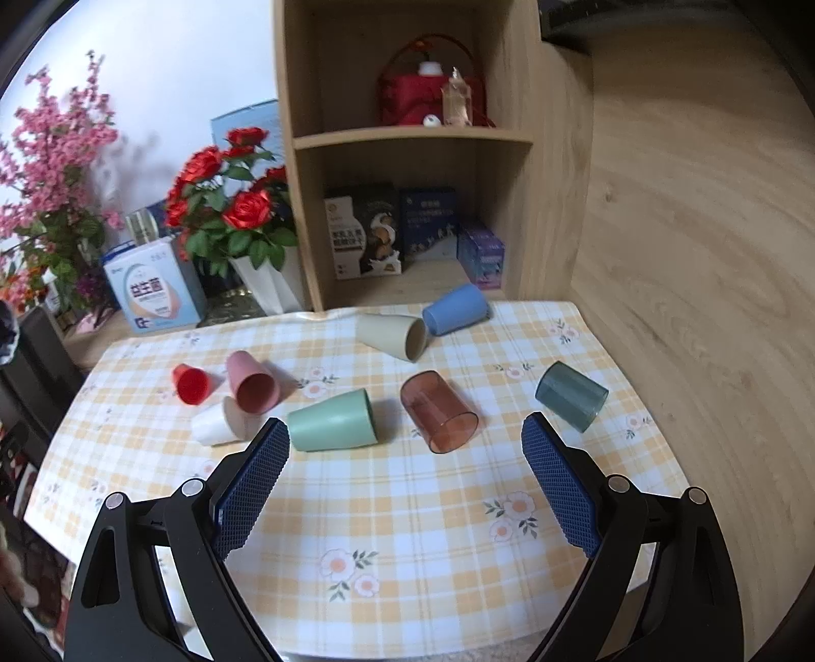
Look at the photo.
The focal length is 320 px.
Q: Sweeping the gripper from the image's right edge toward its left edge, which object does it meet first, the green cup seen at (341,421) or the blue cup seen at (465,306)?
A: the blue cup
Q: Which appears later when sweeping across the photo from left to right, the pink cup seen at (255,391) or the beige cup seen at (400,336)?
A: the beige cup
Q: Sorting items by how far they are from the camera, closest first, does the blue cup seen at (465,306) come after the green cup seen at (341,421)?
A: yes
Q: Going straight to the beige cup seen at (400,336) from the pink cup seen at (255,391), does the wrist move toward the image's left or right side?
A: right
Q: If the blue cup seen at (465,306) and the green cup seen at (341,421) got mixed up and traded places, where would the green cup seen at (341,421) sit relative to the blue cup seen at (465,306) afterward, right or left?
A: right
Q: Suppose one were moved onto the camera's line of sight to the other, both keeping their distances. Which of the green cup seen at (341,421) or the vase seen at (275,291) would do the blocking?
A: the green cup
